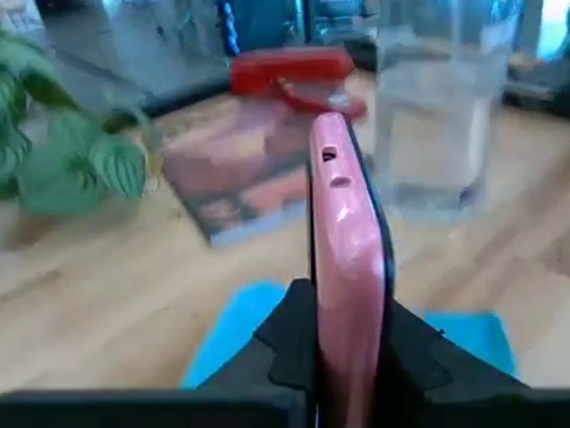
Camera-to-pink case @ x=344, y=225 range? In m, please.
0.075
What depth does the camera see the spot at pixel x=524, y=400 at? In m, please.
0.037
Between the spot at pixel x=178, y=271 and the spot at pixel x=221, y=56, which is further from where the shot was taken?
spot at pixel x=221, y=56
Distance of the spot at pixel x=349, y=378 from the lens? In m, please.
0.073
